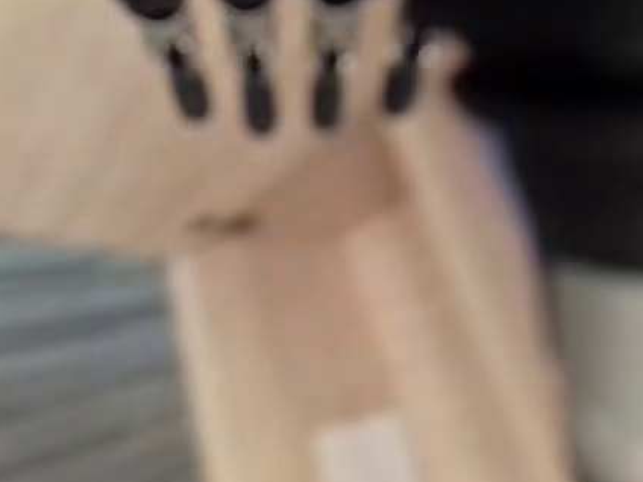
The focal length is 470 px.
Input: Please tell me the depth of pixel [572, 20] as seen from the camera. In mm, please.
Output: approx. 75 mm
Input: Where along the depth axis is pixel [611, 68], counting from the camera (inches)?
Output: approx. 3.0 in
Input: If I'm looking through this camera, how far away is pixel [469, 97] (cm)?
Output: approx. 9.5 cm
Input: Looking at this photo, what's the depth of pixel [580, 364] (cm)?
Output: approx. 14.0 cm
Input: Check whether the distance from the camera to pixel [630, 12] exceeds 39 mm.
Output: yes
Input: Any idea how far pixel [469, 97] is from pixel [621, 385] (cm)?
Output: approx. 9.7 cm
